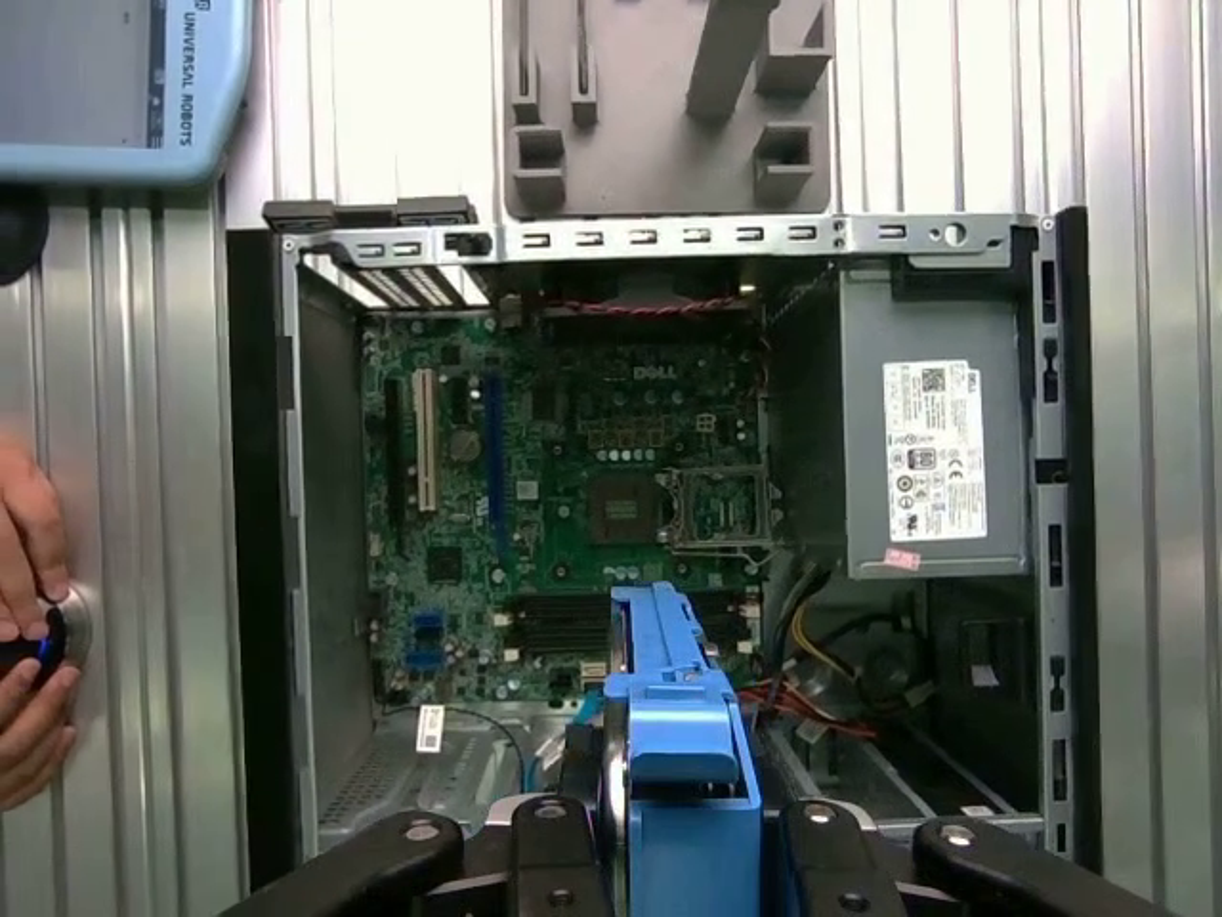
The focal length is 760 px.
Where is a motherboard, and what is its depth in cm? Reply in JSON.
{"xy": [558, 459], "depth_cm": 46.5}
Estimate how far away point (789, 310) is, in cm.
41.4
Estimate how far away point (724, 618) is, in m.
0.46
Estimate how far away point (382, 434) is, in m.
0.46
